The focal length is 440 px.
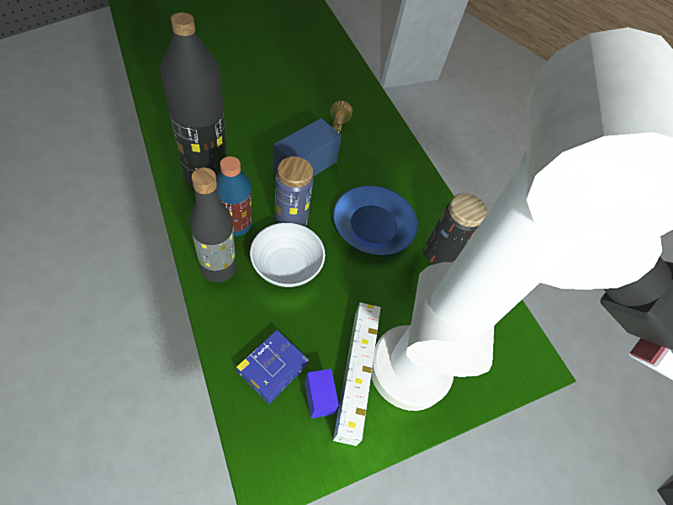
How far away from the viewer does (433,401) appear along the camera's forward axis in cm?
65.9

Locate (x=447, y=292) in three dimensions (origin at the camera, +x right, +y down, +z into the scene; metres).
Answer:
(0.118, 0.042, 0.472)

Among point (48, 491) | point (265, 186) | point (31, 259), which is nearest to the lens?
point (265, 186)

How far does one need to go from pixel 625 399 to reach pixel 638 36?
1.79m

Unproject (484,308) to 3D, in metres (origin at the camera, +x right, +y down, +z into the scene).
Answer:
(0.147, 0.055, 0.440)

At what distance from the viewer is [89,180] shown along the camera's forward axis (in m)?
1.87

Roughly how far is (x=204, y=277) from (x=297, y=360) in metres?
0.22

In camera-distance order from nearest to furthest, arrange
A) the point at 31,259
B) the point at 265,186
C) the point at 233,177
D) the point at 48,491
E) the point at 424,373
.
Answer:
the point at 424,373 → the point at 233,177 → the point at 265,186 → the point at 48,491 → the point at 31,259

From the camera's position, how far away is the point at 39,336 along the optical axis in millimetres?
1499

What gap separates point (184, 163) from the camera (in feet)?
2.64

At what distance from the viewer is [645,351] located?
456 mm

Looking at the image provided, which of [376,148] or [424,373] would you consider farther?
[376,148]

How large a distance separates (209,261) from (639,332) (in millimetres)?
566

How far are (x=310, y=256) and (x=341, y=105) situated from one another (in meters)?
0.37

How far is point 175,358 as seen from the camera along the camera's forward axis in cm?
152.1

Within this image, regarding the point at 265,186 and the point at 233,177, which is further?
the point at 265,186

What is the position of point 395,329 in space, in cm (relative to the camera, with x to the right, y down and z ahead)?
(9.5, 12.3, 71.1)

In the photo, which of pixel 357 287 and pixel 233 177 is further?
pixel 357 287

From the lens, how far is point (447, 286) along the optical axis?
18.58 inches

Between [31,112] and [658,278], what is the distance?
242.6cm

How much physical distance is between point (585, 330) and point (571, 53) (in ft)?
5.88

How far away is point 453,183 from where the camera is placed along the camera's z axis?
2151mm

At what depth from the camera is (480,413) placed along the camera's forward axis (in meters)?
0.69
